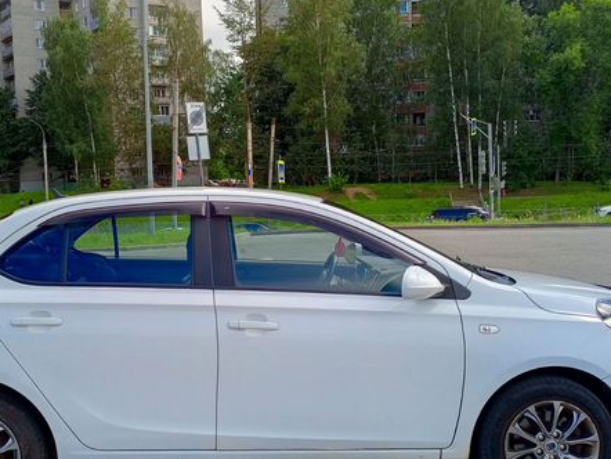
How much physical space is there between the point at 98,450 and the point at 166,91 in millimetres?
61060

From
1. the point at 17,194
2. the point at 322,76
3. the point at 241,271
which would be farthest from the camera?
the point at 17,194

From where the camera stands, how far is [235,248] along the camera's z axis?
3.62 metres

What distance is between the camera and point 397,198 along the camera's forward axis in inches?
2198

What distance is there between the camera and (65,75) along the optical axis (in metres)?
56.0

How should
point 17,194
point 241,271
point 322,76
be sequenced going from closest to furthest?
1. point 241,271
2. point 322,76
3. point 17,194

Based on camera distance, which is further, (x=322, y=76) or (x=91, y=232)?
(x=322, y=76)

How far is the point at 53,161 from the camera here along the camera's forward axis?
6906 cm

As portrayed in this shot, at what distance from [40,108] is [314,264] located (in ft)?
231

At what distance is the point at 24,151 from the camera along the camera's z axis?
69764mm

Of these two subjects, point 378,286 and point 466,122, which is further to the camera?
point 466,122

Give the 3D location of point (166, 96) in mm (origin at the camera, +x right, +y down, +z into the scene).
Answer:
(-13218, -12679, 62962)

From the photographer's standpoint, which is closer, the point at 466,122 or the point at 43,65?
the point at 466,122

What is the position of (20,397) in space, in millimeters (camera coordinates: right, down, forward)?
(-1503, 885, 3417)

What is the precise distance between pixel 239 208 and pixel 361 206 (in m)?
46.7

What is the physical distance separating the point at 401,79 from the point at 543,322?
61391 millimetres

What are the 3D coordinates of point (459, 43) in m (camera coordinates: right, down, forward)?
(11.96, -14.56, 54.00)

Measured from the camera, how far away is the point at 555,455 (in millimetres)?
3635

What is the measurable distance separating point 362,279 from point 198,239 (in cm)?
91

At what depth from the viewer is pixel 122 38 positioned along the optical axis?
55.6 m

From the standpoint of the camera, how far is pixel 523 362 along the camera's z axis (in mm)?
3548

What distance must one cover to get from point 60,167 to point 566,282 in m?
71.5

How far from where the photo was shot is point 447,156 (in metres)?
60.8
